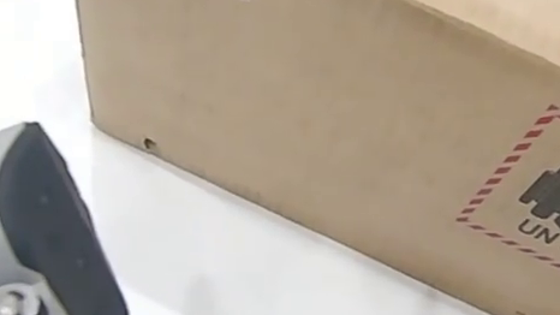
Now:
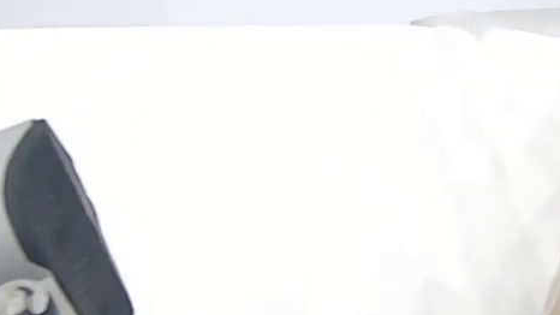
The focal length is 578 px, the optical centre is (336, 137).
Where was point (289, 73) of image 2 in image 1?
out of view
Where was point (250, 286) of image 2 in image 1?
out of view
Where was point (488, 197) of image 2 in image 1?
hidden
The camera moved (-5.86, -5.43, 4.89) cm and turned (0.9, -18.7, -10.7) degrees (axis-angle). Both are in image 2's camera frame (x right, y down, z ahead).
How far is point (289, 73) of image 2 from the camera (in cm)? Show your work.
Match in image 1: out of view, so can't triangulate
Estimated depth ≈ 34.5 cm
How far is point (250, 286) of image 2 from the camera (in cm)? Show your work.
Match in image 1: out of view, so can't triangulate
Estimated depth ≈ 26.8 cm
